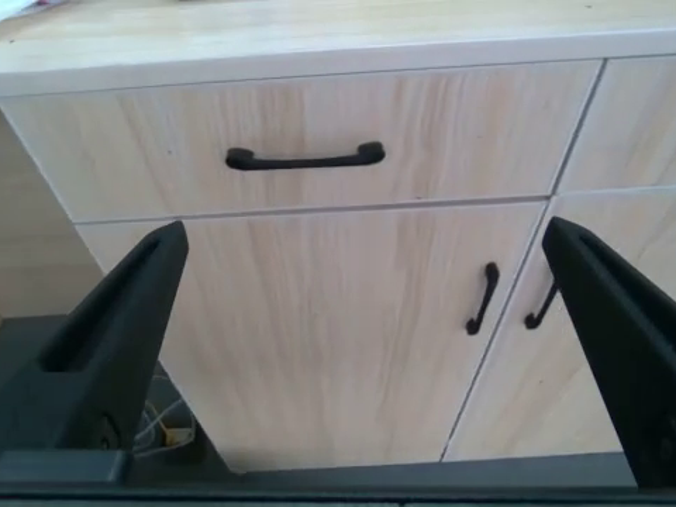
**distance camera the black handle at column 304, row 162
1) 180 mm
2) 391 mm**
2)

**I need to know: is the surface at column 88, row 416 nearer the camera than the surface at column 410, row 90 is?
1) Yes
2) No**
1)

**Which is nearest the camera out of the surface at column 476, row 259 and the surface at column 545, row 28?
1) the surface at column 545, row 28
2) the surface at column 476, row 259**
1)

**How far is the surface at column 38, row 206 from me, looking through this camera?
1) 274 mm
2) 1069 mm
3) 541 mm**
2)

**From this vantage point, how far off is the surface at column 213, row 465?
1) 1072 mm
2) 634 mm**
1)

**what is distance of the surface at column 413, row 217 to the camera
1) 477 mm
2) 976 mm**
1)

